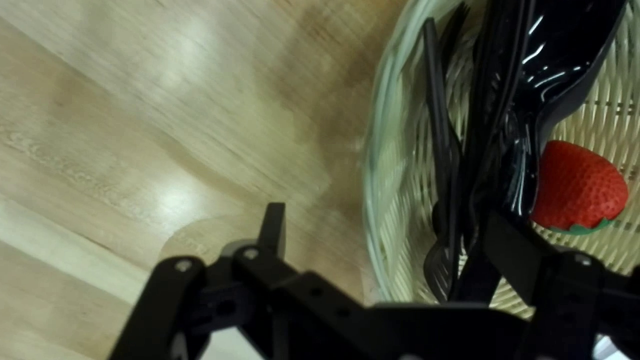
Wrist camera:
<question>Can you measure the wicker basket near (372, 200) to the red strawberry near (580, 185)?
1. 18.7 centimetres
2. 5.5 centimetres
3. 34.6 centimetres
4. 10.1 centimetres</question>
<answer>4</answer>
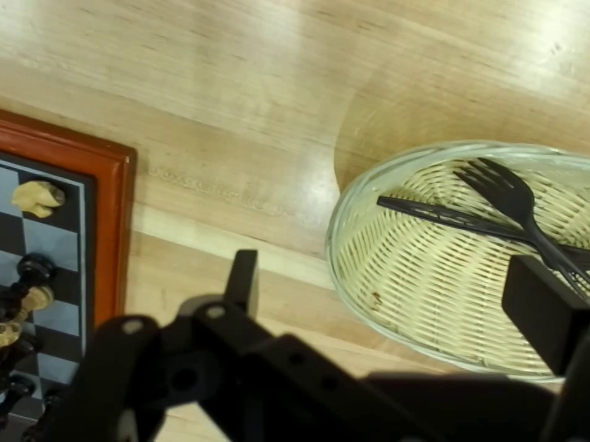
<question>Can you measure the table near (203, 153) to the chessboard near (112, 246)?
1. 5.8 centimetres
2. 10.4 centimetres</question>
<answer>2</answer>
